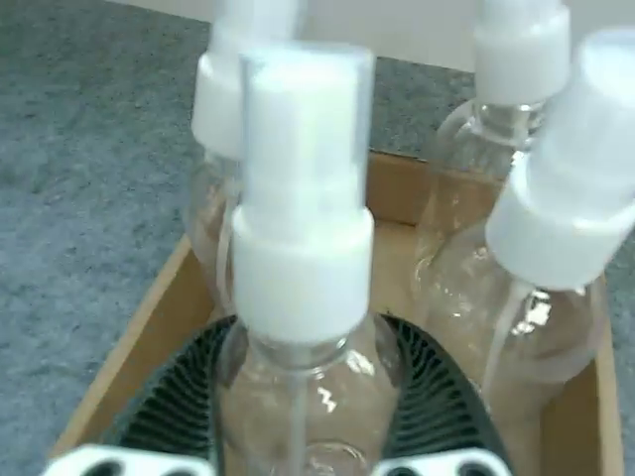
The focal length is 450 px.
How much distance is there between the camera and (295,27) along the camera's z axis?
0.097 meters

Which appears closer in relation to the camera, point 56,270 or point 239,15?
point 239,15

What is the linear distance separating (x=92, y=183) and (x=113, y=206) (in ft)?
0.079

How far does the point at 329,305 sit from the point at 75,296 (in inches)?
7.12

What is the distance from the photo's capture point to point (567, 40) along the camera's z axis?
11.4 cm

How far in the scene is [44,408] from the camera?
0.177m

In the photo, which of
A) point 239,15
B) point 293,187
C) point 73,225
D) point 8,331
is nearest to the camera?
point 293,187

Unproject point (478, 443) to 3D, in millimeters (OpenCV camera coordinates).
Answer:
(26, 35, 77)

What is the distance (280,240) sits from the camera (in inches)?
2.67

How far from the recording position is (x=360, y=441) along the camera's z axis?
92 mm

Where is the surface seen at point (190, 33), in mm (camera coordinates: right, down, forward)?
(-110, -164, 358)

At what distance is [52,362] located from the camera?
189 millimetres

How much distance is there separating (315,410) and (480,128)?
95 mm

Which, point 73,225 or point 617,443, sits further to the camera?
point 73,225

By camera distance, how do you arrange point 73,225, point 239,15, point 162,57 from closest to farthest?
point 239,15
point 73,225
point 162,57

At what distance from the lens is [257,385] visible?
89 millimetres

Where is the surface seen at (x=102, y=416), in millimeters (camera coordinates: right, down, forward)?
(-70, 55, 140)

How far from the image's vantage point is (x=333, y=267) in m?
0.069

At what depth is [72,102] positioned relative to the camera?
302 mm

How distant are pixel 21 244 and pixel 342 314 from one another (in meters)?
0.221

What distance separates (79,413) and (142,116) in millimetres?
210

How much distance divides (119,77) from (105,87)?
0.013 m

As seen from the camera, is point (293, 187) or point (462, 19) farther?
point (462, 19)
